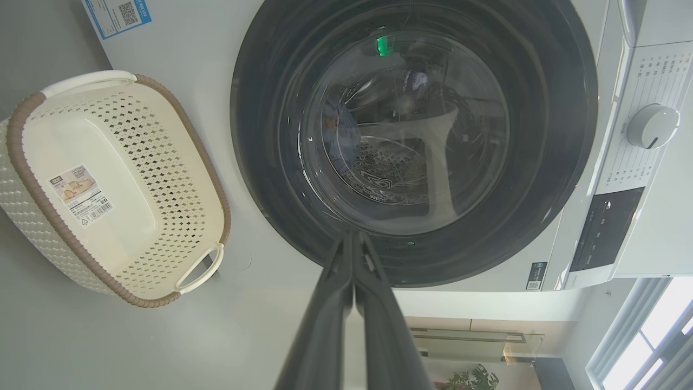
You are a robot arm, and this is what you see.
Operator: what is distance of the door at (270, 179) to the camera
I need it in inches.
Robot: 15.0
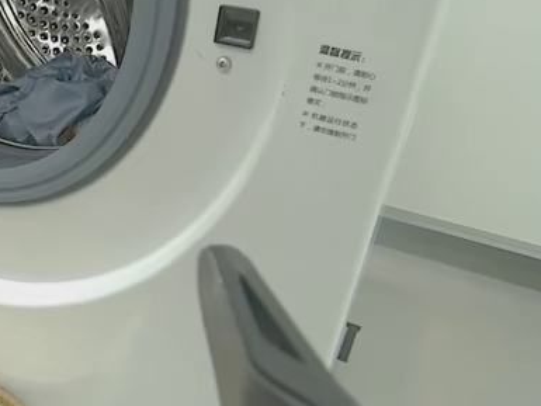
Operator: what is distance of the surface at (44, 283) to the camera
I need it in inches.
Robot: 18.6
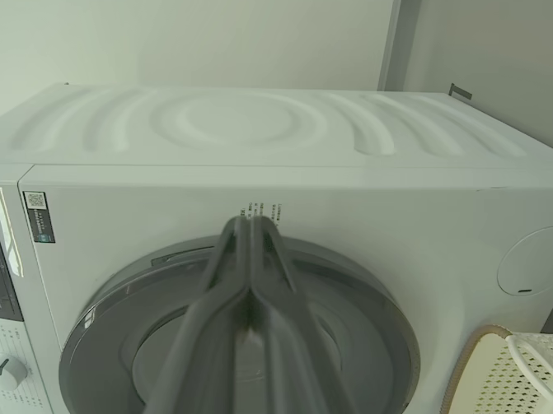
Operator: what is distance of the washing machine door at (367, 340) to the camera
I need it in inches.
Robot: 19.5
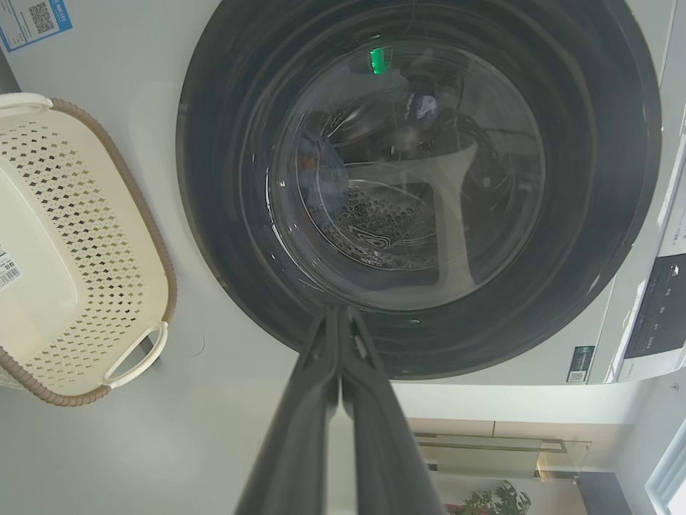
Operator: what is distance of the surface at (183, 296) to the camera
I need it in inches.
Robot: 18.9
